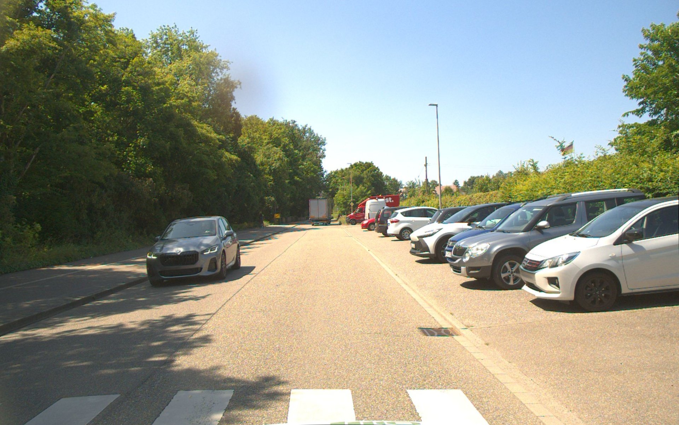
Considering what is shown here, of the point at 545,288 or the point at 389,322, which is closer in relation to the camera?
the point at 389,322

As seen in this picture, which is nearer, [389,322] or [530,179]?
[389,322]

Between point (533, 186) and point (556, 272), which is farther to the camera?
point (533, 186)

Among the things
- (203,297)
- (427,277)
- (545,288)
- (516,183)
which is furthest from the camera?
(516,183)

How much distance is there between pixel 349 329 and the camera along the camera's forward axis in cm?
764

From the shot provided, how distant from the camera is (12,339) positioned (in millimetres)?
8086

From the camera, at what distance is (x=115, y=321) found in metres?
9.06

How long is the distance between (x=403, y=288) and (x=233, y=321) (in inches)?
179

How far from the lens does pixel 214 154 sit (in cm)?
4678

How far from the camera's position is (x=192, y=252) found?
1360cm

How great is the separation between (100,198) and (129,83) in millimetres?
8939

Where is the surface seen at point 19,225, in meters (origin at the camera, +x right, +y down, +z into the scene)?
(-12.15, 0.58, 21.32)

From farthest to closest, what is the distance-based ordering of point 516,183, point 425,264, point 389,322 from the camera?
point 516,183 → point 425,264 → point 389,322

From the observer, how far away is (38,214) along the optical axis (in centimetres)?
2167

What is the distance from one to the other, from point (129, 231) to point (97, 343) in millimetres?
24442

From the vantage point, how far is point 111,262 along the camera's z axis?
20.0 metres

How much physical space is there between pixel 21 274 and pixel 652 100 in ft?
75.4

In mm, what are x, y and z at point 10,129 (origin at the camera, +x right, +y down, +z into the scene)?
(-11578, -2612, 19763)

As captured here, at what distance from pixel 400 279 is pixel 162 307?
579 centimetres

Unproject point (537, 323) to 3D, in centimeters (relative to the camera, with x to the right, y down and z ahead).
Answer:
(256, 145, 761)

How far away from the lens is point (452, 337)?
23.8ft

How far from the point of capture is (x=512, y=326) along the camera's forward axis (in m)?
7.58

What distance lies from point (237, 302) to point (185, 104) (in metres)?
32.4
